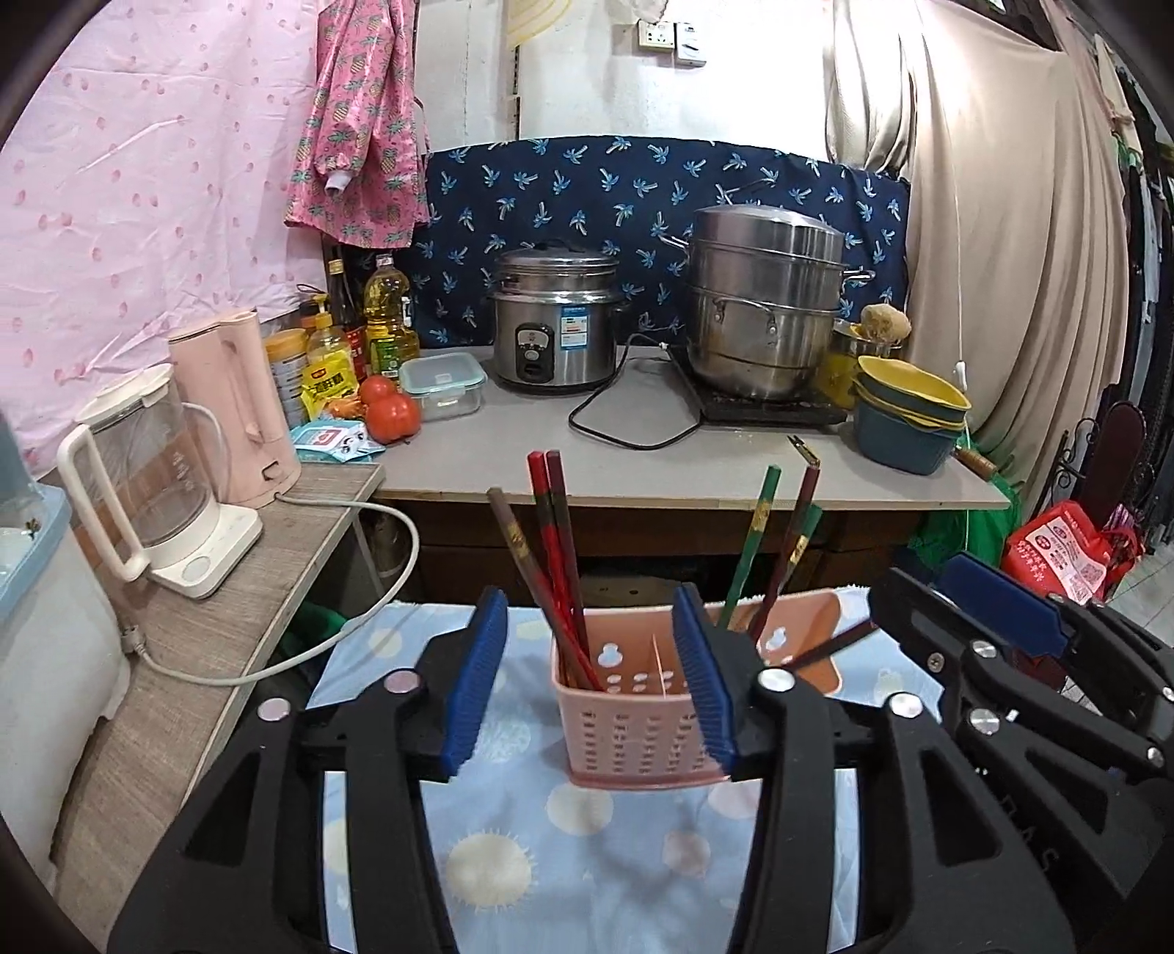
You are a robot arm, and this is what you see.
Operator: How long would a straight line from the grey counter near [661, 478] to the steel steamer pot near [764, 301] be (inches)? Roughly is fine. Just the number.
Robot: 13
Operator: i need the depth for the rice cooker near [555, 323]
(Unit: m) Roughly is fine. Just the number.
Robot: 0.75
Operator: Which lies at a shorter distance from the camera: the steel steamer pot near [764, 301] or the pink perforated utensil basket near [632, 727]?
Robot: pink perforated utensil basket
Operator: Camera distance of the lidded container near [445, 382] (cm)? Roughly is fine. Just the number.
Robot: 73
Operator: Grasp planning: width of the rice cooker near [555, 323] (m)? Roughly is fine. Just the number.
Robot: 0.22
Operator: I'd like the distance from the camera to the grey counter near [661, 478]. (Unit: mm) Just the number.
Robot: 612
